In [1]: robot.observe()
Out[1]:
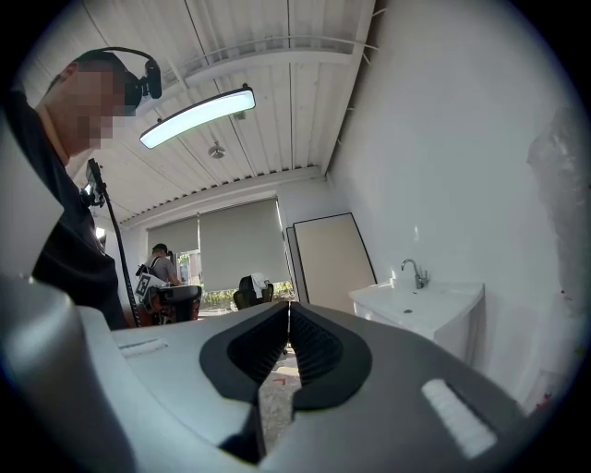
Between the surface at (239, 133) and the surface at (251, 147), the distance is 1.0ft.
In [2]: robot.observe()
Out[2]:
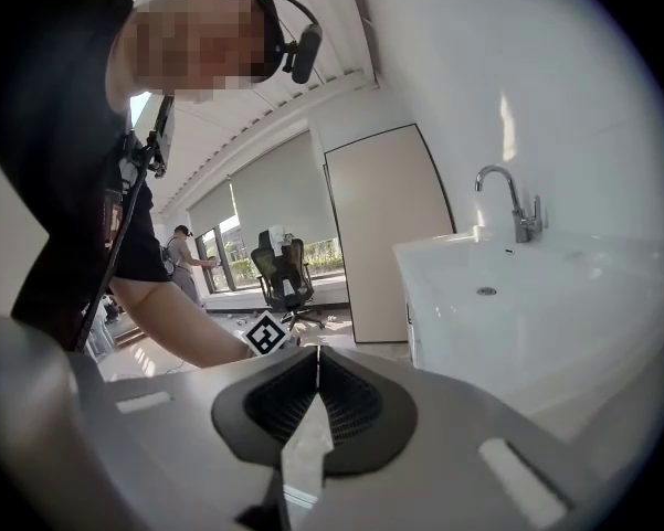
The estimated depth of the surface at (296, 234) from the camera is 7.9ft.
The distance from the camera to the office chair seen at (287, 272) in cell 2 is 5.4ft.
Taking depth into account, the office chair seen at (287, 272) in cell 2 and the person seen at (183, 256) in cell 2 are 5.4ft apart.
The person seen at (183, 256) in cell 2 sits 6.0ft from the camera.
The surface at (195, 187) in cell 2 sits 8.7ft from the camera.
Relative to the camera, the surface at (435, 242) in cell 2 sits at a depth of 2.8ft.
